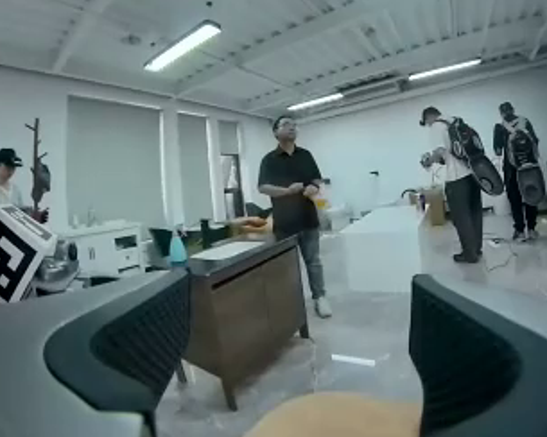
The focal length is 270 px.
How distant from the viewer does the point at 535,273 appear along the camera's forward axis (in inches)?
70.53

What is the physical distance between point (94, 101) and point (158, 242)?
2.17m

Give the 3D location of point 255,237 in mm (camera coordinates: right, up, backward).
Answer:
(-123, -130, -1895)

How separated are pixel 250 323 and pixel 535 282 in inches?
85.89

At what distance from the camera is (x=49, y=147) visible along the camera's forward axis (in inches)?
107.79

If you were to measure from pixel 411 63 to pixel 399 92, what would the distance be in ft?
2.74

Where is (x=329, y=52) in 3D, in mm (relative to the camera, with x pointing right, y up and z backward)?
(770, 2310, -3260)

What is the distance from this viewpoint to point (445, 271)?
2452 mm

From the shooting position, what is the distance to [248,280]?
1438mm

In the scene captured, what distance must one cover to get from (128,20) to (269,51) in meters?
1.63

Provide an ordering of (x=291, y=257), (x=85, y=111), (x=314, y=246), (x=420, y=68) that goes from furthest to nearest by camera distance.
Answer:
(x=420, y=68), (x=85, y=111), (x=314, y=246), (x=291, y=257)

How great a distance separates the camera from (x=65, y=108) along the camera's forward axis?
2829 mm

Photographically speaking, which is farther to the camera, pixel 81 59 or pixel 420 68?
pixel 420 68

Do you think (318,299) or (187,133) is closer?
(318,299)

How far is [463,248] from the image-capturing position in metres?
2.46

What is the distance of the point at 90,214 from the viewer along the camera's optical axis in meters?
3.19

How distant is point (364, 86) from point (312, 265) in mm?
3607

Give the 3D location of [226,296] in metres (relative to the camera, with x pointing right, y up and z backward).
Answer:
(-0.219, -0.371, -1.310)

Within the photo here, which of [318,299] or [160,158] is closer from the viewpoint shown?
[318,299]

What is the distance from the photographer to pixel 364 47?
311.5 centimetres

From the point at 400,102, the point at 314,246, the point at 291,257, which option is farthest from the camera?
the point at 400,102

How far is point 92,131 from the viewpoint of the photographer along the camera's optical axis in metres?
3.23

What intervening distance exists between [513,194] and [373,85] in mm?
2893
